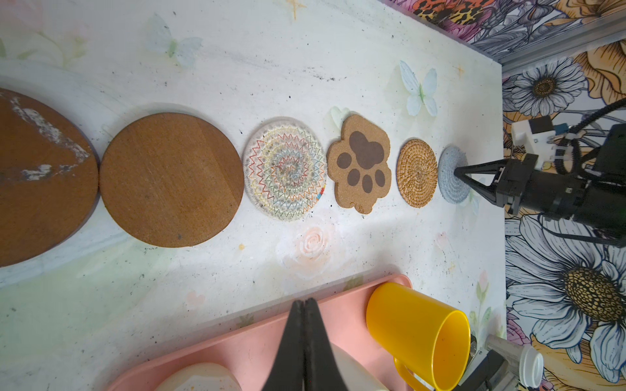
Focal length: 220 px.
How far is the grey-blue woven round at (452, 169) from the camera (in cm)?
39.9
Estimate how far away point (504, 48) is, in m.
0.53
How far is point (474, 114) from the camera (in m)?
0.47
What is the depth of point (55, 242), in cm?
15.4
